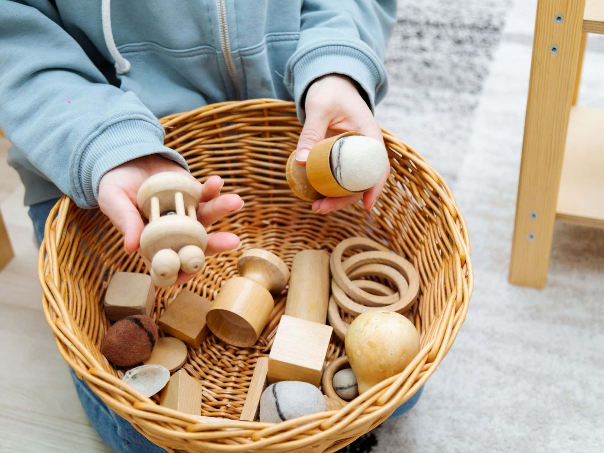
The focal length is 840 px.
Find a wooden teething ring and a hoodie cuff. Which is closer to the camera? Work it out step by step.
Wooden teething ring: at (391, 273), depth: about 73.1 cm
Hoodie cuff: at (115, 154), depth: about 65.9 cm
Depths: 65.9 < 73.1
Answer: hoodie cuff
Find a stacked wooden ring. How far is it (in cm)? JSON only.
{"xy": [368, 289], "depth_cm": 74.6}
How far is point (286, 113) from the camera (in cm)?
77.9
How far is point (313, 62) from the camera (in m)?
0.736
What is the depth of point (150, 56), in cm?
77.3
